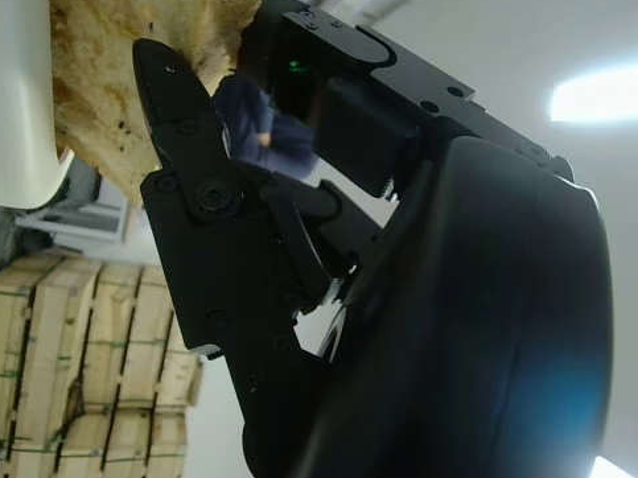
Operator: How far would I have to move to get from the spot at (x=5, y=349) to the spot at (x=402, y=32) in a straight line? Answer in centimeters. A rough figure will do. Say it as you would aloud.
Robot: Three hundred sixty-three centimetres.
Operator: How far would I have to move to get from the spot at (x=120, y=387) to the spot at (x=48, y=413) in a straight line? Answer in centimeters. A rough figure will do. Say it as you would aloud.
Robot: Fifty centimetres.
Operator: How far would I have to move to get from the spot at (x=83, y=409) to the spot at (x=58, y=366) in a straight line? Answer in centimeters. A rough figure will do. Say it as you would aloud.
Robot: Forty-eight centimetres.
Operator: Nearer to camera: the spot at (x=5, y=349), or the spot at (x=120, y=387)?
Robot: The spot at (x=5, y=349).
